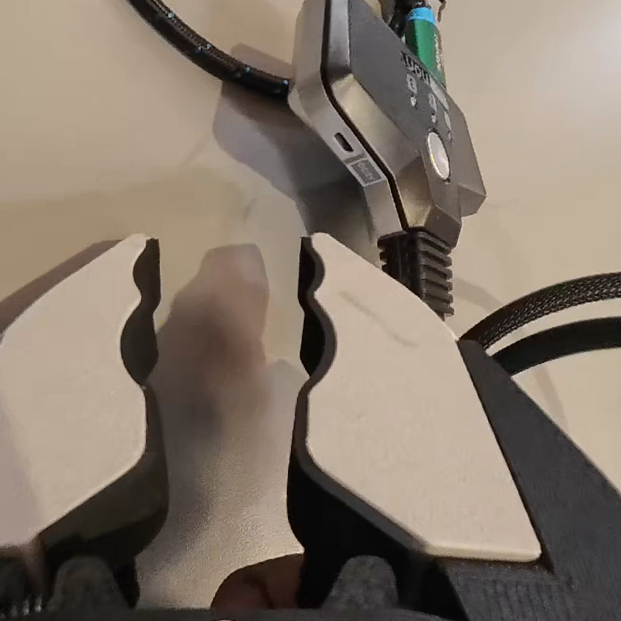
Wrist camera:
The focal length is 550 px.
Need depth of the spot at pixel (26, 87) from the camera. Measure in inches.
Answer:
5.3 in
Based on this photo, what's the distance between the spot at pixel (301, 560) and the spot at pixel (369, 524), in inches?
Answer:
3.8 in
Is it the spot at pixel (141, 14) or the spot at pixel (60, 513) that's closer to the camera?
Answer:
the spot at pixel (60, 513)
